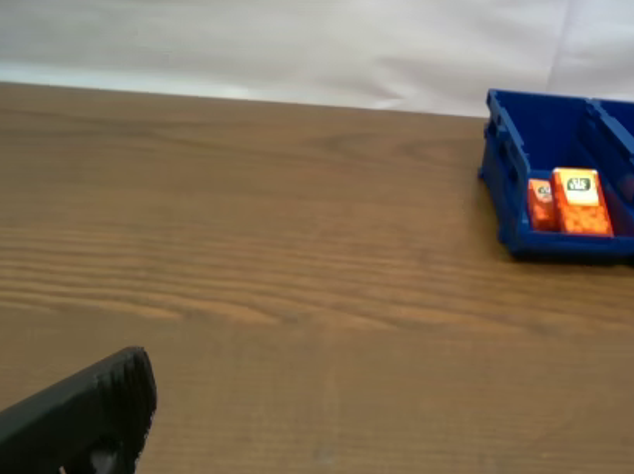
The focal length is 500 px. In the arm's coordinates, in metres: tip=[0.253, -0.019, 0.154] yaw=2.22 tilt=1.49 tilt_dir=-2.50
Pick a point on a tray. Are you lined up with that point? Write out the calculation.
Tray: at (506, 182)
Spot straight below the gripper: below the picture
Error right in the picture ≈ 0.087 m
Error up in the picture ≈ 0.287 m
Picture right, in the arm's axes = (cos(yaw), sin(yaw)) = (cos(2.22), sin(2.22)) = (-0.605, 0.797)
Picture up, in the arm's axes = (-sin(yaw), cos(yaw)) = (-0.797, -0.605)
Move = error right × picture right + error up × picture up = 0.087 × (-0.605, 0.797) + 0.287 × (-0.797, -0.605) = (-0.281, -0.104) m
Target = tip + move = (0.253, -0.019) + (-0.281, -0.104) = (-0.028, -0.123) m
Distance to move = √((-0.281)² + (-0.104)²) = 0.300 m
Lined up (within 0.02 m)? 0.300 ≥ 0.02, so no
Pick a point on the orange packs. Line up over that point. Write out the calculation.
Orange packs: at (578, 200)
Spot straight below the gripper: below the picture
Error right in the picture ≈ 0.143 m
Error up in the picture ≈ 0.274 m
Picture right, in the arm's axes = (cos(yaw), sin(yaw)) = (cos(2.22), sin(2.22)) = (-0.605, 0.797)
Picture up, in the arm's axes = (-sin(yaw), cos(yaw)) = (-0.797, -0.605)
Move = error right × picture right + error up × picture up = 0.143 × (-0.605, 0.797) + 0.274 × (-0.797, -0.605) = (-0.305, -0.052) m
Target = tip + move = (0.253, -0.019) + (-0.305, -0.052) = (-0.052, -0.071) m
Distance to move = √((-0.305)² + (-0.052)²) = 0.309 m
Lined up before moving (within 0.02 m)? 0.309 ≥ 0.02, so no
